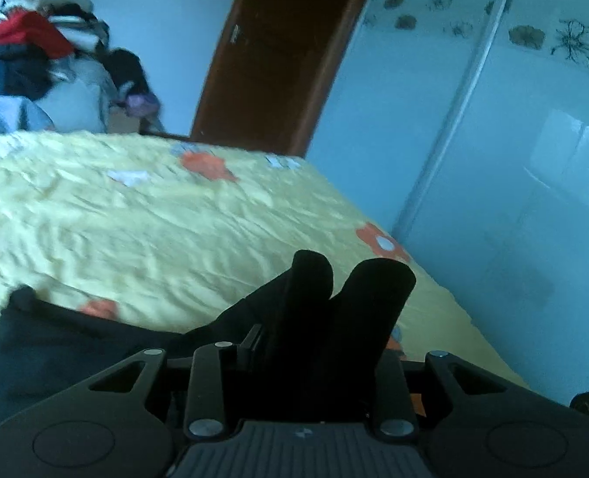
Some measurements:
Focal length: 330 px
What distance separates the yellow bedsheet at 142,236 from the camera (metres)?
0.324 m

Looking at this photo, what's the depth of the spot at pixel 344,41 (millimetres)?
1295 mm

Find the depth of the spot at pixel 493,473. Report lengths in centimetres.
3.8 cm

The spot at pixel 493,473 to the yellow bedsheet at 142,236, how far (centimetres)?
35.2 cm

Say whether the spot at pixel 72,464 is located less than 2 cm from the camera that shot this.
no

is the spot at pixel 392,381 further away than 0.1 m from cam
no

